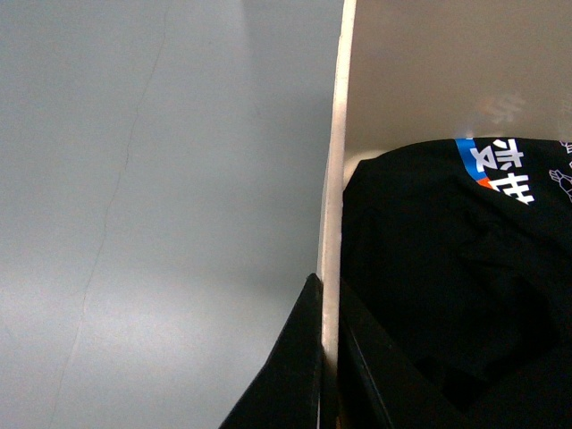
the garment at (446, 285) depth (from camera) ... 25.9 centimetres
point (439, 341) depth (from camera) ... 24.4 centimetres
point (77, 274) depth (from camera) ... 33.1 centimetres
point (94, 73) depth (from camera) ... 39.2 centimetres
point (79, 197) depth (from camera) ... 35.3 centimetres
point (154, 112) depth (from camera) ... 37.3 centimetres
